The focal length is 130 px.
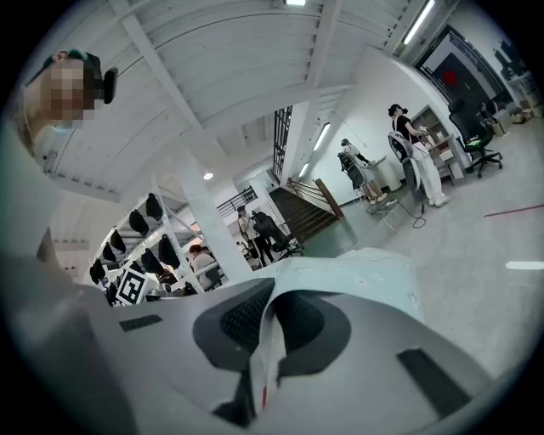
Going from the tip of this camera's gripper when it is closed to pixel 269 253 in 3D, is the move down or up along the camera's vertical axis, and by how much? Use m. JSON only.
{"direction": "down", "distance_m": 0.784}

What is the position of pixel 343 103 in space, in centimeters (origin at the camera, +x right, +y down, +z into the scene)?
(169.8, -287.2, 241.3)

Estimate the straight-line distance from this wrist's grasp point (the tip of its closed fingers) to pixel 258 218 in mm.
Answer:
2375

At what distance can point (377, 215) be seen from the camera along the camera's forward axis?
180.3 centimetres

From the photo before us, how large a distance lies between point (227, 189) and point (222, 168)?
1.271m

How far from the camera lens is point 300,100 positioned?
1.802 metres

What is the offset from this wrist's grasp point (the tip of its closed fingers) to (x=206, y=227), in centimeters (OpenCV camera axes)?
(-79.8, 7.0, 125.7)

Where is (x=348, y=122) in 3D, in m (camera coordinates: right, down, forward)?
(1.887, -2.485, 2.712)

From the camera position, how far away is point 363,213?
7.908 ft

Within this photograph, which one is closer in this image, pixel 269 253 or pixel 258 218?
pixel 258 218

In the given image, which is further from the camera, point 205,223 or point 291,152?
point 291,152

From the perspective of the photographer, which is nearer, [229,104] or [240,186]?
[229,104]

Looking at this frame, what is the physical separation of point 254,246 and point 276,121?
13.056 feet

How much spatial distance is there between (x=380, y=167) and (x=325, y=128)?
169.9cm

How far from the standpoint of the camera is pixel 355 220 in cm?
236.1

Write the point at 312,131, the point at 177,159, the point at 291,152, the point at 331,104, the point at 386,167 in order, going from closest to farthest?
1. the point at 177,159
2. the point at 386,167
3. the point at 331,104
4. the point at 312,131
5. the point at 291,152

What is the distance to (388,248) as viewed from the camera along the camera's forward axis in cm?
129.7

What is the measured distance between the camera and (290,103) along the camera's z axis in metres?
1.771

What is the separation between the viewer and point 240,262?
1.406 m

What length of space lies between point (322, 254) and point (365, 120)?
3.166 metres

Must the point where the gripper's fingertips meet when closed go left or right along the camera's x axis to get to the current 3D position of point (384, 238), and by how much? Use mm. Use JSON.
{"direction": "right", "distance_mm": 1494}

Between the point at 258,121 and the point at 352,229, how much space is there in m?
7.030

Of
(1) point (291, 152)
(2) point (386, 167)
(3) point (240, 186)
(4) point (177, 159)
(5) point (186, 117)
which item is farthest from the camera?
(3) point (240, 186)

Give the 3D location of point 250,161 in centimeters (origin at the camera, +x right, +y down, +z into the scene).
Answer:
(-158.4, -335.2, 733.4)

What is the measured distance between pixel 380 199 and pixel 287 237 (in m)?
2.235

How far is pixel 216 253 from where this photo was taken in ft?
4.350

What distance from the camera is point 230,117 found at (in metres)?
1.590
